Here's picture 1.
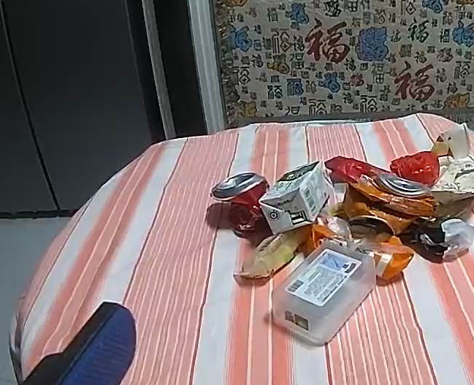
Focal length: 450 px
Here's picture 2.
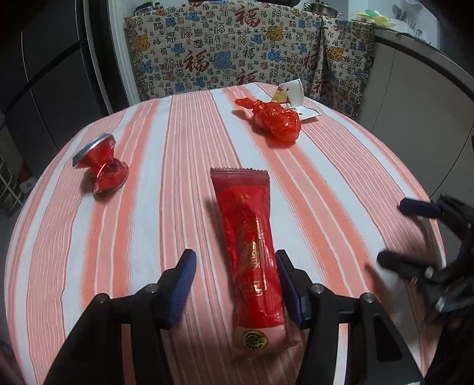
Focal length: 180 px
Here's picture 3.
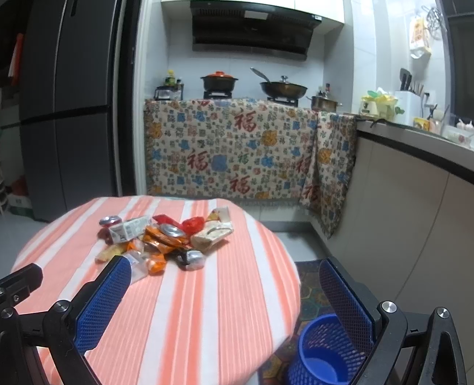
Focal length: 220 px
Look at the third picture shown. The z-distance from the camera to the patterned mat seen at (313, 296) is 95.4 centimetres.
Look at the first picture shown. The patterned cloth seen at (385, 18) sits 107.3 centimetres from the camera.
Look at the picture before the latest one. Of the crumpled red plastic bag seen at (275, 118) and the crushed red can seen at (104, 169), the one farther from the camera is the crumpled red plastic bag.
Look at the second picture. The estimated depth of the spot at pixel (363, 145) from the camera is 20.9 centimetres.
